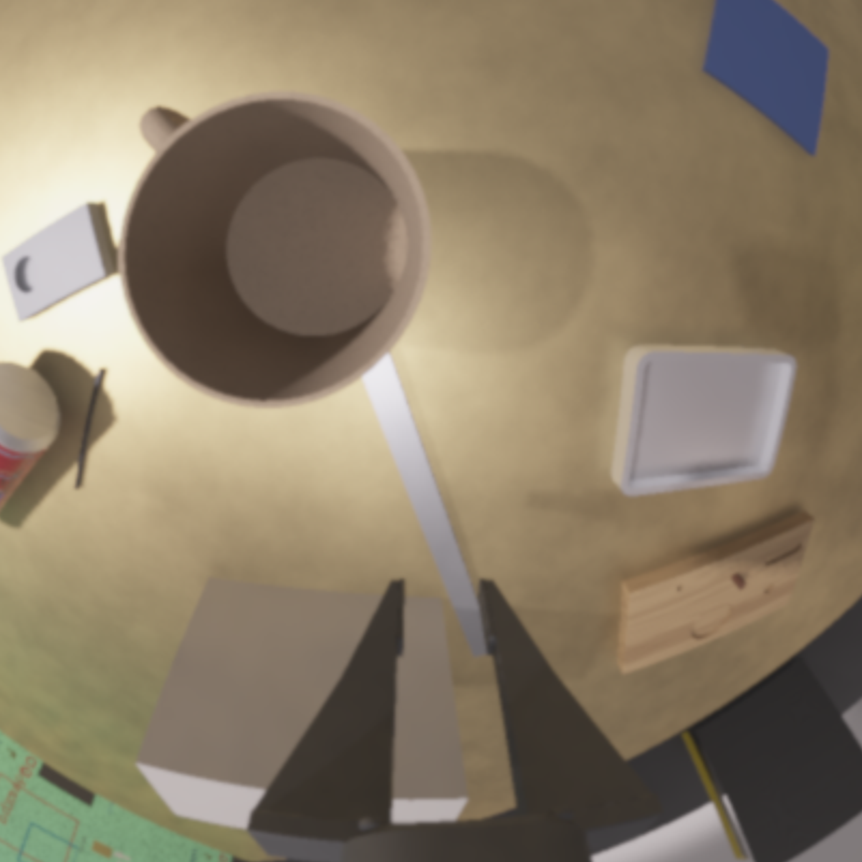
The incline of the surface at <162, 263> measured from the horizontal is 89 degrees.
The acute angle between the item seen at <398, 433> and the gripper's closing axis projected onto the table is 71 degrees.
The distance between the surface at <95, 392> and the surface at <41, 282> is 63 mm.
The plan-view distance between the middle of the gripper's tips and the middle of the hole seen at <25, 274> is 229 mm.
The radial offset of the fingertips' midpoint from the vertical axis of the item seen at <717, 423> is 155 mm.
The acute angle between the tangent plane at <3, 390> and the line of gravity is 0 degrees.
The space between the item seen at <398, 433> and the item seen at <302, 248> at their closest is 10 mm.
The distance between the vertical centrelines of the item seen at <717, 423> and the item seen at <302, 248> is 211 mm.
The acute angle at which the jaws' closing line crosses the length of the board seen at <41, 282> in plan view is 12 degrees.
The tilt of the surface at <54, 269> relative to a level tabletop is 0 degrees.
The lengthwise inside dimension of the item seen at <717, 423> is 102 mm.
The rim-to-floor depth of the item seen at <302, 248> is 80 mm.
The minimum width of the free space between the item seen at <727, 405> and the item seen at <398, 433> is 89 mm.
